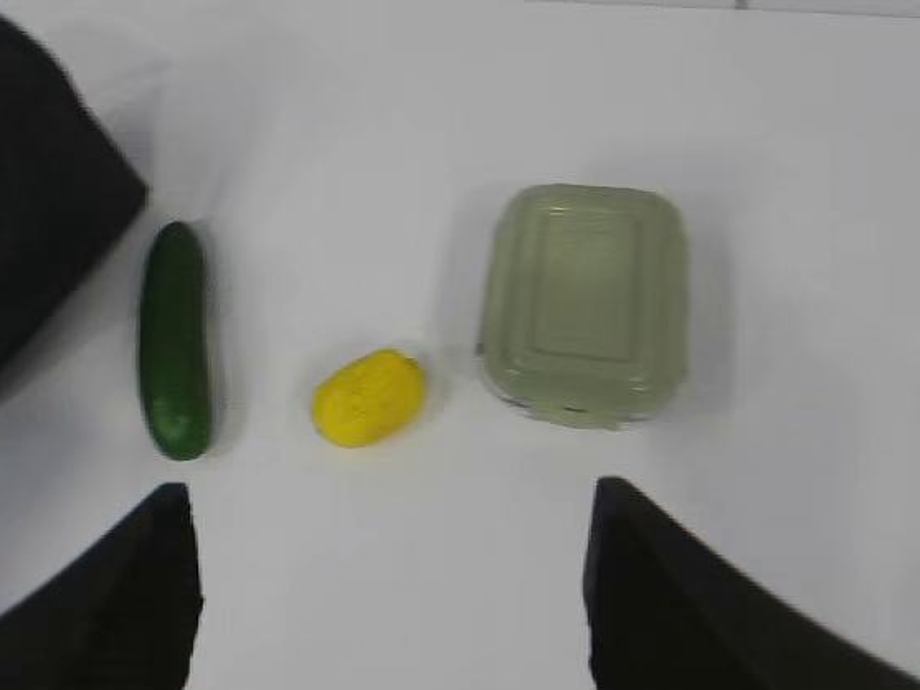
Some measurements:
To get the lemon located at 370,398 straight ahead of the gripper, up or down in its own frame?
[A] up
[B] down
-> [B]
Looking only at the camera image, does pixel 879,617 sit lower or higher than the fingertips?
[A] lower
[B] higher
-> [A]
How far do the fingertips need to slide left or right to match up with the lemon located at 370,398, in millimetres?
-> 4 millimeters left
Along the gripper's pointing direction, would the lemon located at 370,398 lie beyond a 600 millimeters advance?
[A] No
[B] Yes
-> [A]
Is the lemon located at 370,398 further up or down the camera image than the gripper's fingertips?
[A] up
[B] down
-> [A]
